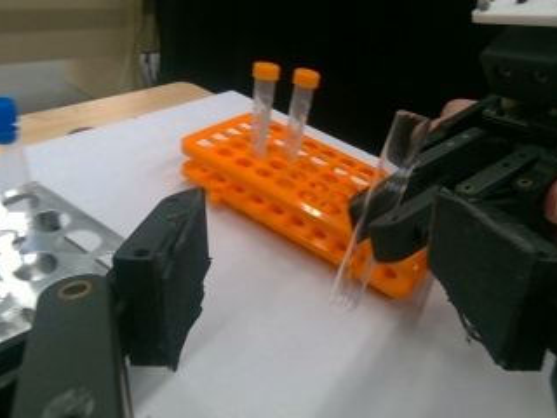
**Question:** What is the distance between the camera and pixel column 324, row 46, in inches? Leave out the unit.
**Answer:** 45.3

**Question:** What is the Euclidean distance between pixel column 70, row 67 and pixel column 324, row 46, in inches? Leave out the unit.
**Answer:** 59.9

**Question:** How far does pixel column 28, row 28 lie from the point of view of this shot, in inches? Leave out the unit.
**Answer:** 52.8

**Question:** i need the depth for pixel column 70, row 67
[inches] Leave out the unit.
**Answer:** 78.4

**Question:** How far back from the lens is pixel column 418, row 385, in inches? Leave out the unit.
**Answer:** 9.9

**Question:** I need to know if pixel column 253, row 213 is closer than 7 in to the camera.
**Answer:** No

**Question:** Between pixel column 502, row 119 and pixel column 376, row 227, how far is it, in inches? Leave out the unit.
**Answer:** 3.9

**Question:** Guess how far pixel column 502, row 119 is from the lens. [inches] Leave out the unit.
**Answer:** 7.8

